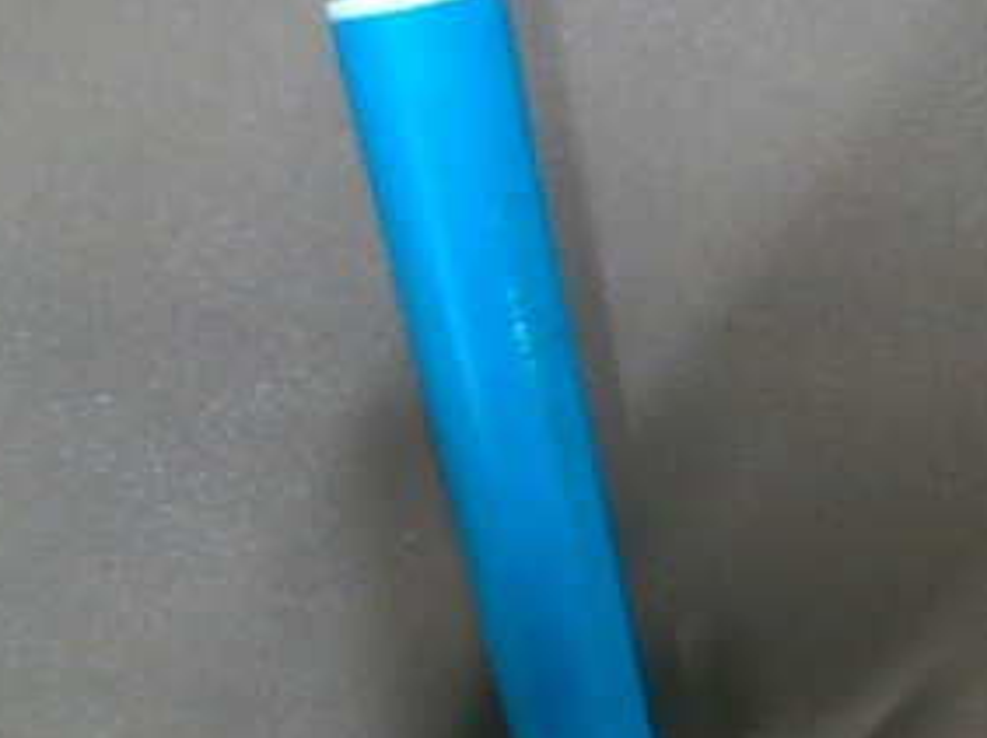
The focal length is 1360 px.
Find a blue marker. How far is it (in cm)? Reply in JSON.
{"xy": [421, 33], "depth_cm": 11.5}
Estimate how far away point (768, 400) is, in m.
0.144
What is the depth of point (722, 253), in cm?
13.8
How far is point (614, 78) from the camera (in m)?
0.132
